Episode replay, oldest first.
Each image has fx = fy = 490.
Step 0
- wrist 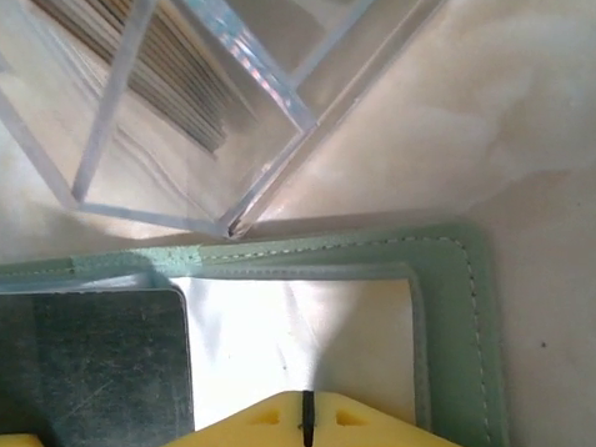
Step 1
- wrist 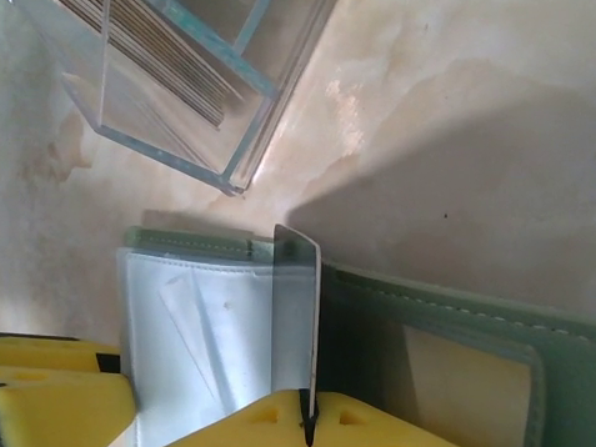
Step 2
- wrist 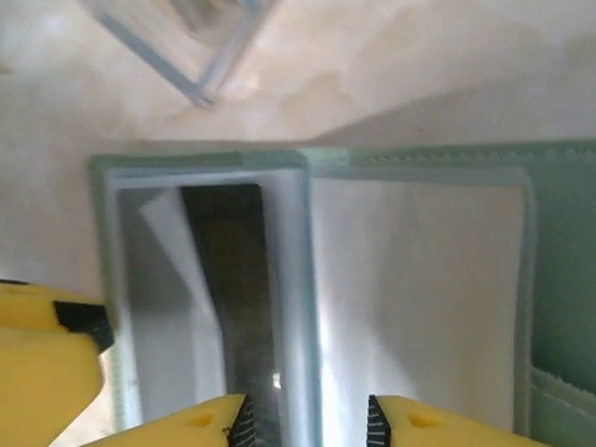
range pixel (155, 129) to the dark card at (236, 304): 6.5 centimeters
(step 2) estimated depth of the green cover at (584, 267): 8.0 centimeters
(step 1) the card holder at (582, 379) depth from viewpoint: 7.7 centimeters
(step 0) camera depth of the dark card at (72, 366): 11.5 centimeters
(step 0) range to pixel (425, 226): 8.6 centimeters
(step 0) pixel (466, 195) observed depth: 8.1 centimeters
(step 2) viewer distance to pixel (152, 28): 15.3 centimeters
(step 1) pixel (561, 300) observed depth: 8.5 centimeters
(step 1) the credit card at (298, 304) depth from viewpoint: 10.6 centimeters
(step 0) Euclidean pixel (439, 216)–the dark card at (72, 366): 9.0 centimeters
